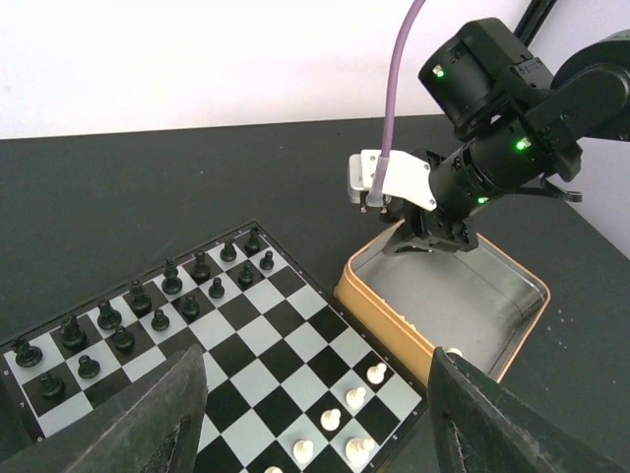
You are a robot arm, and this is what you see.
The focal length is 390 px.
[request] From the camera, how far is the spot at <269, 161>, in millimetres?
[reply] 569
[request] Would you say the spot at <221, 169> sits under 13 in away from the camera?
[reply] no
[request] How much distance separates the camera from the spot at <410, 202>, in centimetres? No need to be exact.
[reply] 36
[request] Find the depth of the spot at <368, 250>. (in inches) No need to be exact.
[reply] 17
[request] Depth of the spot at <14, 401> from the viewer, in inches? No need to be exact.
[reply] 11
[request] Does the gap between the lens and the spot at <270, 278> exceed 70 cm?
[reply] no
